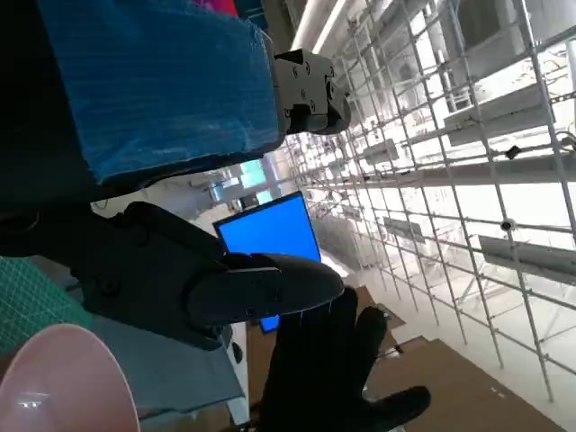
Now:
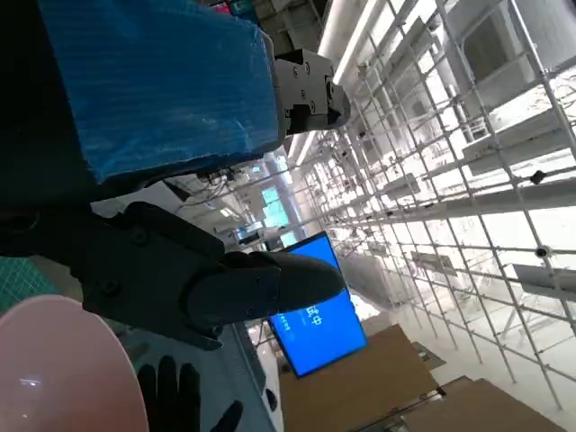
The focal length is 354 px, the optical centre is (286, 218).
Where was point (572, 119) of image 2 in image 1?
[553, 96]
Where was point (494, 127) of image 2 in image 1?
[478, 98]
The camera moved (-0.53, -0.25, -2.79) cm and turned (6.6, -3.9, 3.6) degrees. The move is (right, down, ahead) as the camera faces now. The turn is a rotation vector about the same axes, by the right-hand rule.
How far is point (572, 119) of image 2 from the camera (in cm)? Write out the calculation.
Match in image 1: (553, 96)
Lens distortion: small
With the camera's turn undone = (553, 96) rotated by (-6.6, 3.9, -3.6) degrees = (575, 117)
Parallax in x = 575 - 572 = 3 px, too small to triangulate
Depth ≈ 236.6 cm
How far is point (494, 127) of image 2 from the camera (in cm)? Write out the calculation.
Match in image 1: (478, 98)
Lens distortion: small
With the camera's turn undone = (478, 98) rotated by (-6.6, 3.9, -3.6) degrees = (496, 126)
Parallax in x = 496 - 494 = 2 px, too small to triangulate
Depth ≈ 297.4 cm
